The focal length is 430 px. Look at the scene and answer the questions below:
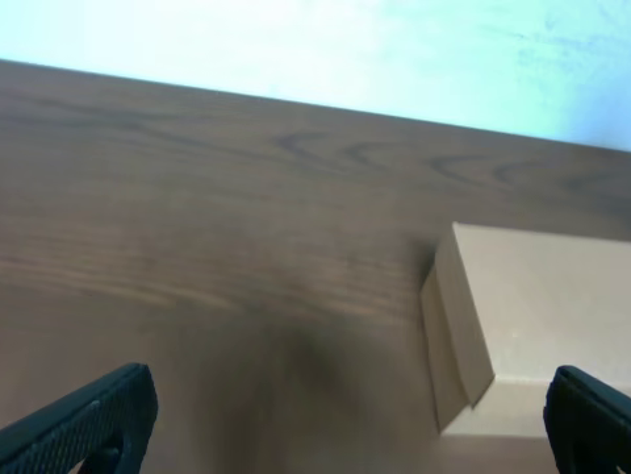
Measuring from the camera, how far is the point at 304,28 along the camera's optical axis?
543mm

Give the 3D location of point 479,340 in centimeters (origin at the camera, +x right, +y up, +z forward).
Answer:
(10.4, -6.5, 26.2)

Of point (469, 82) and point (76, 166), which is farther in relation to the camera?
point (469, 82)

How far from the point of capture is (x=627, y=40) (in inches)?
20.18

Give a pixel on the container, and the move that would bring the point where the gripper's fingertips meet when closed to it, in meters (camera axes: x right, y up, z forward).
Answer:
(581, 316), offset (0.176, -0.021, 0.183)

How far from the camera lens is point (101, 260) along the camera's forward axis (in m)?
0.40

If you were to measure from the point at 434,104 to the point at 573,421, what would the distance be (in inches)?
22.84

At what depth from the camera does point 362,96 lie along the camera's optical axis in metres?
0.60

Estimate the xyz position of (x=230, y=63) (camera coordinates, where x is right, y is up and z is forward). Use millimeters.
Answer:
(-113, 233, 584)

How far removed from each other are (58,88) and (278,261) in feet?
1.29

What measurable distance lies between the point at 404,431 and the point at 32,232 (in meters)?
0.38

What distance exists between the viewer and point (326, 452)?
0.31 meters

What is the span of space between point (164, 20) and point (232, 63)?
0.306 ft

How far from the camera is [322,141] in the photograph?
0.56m

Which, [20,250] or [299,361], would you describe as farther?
[20,250]

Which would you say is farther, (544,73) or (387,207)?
(544,73)

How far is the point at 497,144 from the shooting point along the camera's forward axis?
601 mm

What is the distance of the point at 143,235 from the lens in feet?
1.39
